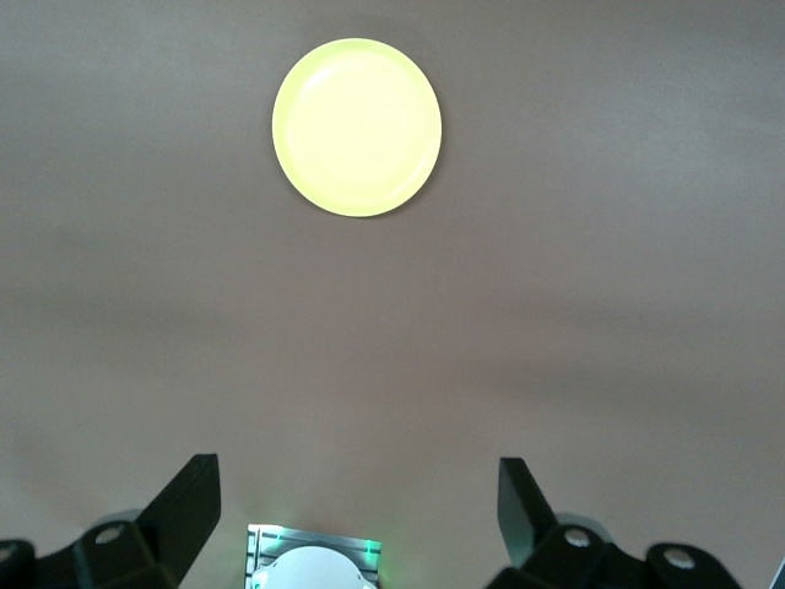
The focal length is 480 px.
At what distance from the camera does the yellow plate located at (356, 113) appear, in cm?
52.5

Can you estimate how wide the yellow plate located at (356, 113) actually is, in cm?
18.5

